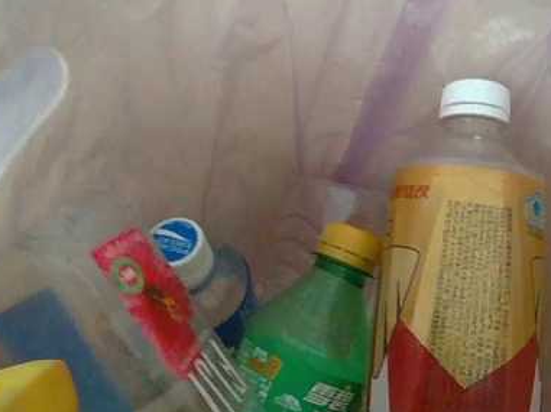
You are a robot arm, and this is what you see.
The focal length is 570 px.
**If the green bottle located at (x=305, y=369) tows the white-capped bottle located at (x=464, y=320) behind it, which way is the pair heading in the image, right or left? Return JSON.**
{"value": "left"}

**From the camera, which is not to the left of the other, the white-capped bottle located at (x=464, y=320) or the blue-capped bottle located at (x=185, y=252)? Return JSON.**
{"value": "the white-capped bottle"}

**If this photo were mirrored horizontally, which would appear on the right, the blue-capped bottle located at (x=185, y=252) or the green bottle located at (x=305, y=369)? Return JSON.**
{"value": "the blue-capped bottle"}

